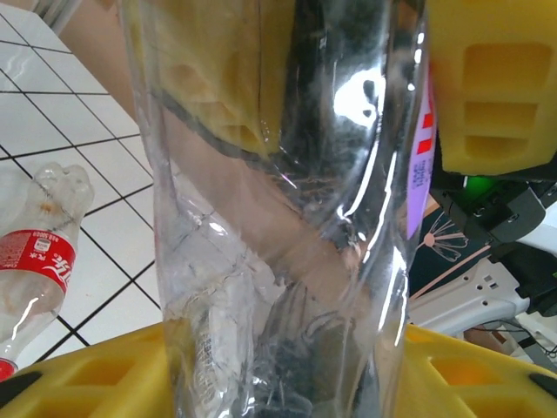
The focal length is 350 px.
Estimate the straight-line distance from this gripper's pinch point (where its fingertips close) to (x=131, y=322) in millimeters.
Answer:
342

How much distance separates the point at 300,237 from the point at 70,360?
0.052m

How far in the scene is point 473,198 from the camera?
0.662ft

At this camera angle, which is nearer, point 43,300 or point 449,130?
point 449,130

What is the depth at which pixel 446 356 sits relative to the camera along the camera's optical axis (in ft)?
0.232

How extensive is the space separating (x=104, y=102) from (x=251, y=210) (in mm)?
677

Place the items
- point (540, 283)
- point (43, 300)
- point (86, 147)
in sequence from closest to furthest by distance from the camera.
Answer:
point (43, 300), point (540, 283), point (86, 147)

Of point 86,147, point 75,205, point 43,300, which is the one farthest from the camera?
point 86,147

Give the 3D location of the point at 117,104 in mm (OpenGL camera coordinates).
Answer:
(-307, 205, -657)

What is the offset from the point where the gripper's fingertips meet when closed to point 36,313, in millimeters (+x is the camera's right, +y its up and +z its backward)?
(-190, -46, -175)

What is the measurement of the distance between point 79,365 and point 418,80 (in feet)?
0.259

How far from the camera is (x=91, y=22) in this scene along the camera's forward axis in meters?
0.683

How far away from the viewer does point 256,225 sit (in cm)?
6.3

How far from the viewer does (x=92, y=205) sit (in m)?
0.447

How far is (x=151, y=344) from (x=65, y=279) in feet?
0.890

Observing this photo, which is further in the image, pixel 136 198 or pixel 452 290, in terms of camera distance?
pixel 136 198

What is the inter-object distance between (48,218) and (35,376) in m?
0.385

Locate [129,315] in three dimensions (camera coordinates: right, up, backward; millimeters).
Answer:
(-165, -117, -384)

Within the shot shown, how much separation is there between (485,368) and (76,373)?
79mm

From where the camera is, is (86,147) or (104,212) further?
(86,147)

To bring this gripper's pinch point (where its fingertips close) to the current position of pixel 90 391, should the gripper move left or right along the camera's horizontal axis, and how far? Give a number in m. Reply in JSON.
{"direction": "left", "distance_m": 0.033}

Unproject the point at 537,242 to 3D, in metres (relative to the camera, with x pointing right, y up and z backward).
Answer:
(0.222, -0.027, -0.290)

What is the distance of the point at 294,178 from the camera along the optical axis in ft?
0.200

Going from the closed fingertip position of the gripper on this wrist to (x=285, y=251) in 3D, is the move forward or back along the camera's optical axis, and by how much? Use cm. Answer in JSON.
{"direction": "back", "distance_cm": 3.0}

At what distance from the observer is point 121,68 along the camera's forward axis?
0.702m

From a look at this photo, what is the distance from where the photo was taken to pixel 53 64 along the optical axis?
581 millimetres

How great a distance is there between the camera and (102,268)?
397 mm
